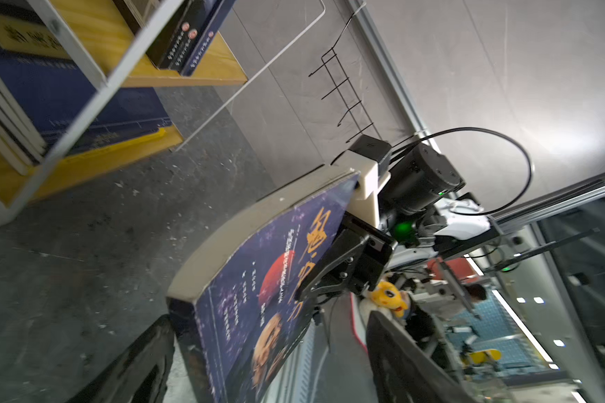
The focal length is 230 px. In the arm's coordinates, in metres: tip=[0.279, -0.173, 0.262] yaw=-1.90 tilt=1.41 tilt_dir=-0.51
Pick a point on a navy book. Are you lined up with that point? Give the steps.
Navy book: at (241, 321)
Spot straight below the gripper: (226, 348)
Offset right in the picture ≈ 0.005 m
Offset up in the picture ≈ 0.012 m
Picture right, in the arm's axes = (cos(yaw), sin(yaw)) = (cos(-1.90), sin(-1.90)) = (-0.323, -0.946)
Picture up, in the arm's axes = (-sin(yaw), cos(yaw)) = (0.946, -0.323)
Move = offset right · picture right + offset up · picture up = 0.005 · (-0.323, -0.946) + 0.012 · (0.946, -0.323) = (0.010, -0.009) m
Goal = tip + move = (0.279, -0.173) + (0.010, -0.009) = (0.289, -0.182) m
Length of the move = √(0.010² + (-0.009)²) = 0.013 m
Lined up (within 0.02 m)? 0.013 < 0.02, so yes
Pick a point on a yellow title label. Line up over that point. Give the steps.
Yellow title label: at (21, 36)
Spot straight below the gripper: (226, 348)
Offset right in the picture ≈ -0.209 m
Offset up in the picture ≈ 0.234 m
Picture right, in the arm's axes = (cos(yaw), sin(yaw)) = (cos(-1.90), sin(-1.90)) = (-0.323, -0.946)
Picture up, in the arm's axes = (-sin(yaw), cos(yaw)) = (0.946, -0.323)
Move = offset right · picture right + offset up · picture up = -0.209 · (-0.323, -0.946) + 0.234 · (0.946, -0.323) = (0.289, 0.122) m
Goal = tip + move = (0.279, -0.173) + (0.289, 0.122) = (0.568, -0.051) m
Length of the move = √(0.289² + 0.122²) = 0.314 m
Lined up already (within 0.02 m)? 0.314 ≥ 0.02, so no
